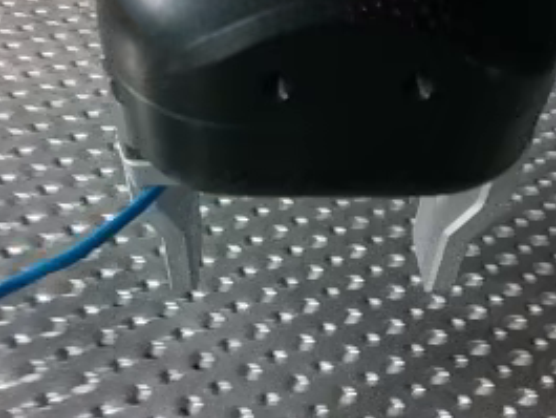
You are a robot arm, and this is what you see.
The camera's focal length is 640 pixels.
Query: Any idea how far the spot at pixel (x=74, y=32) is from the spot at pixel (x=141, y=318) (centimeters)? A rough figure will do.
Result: approx. 21 centimeters
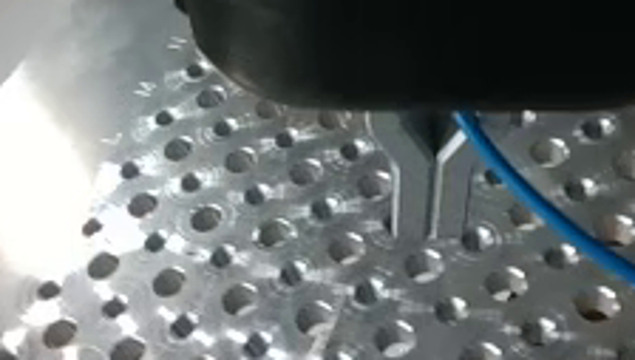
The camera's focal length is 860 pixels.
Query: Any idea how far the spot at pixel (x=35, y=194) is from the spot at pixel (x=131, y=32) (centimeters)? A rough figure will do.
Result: approx. 7 centimeters
